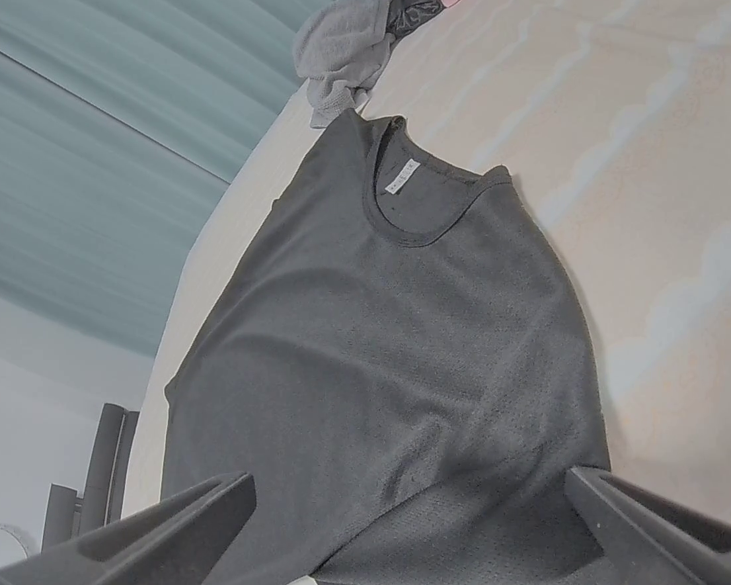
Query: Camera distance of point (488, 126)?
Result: 20.9cm
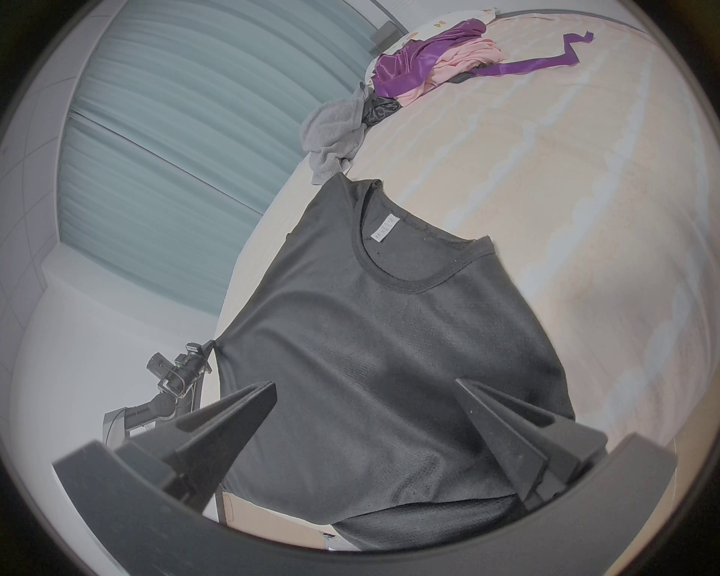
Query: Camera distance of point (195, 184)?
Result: 115.7cm
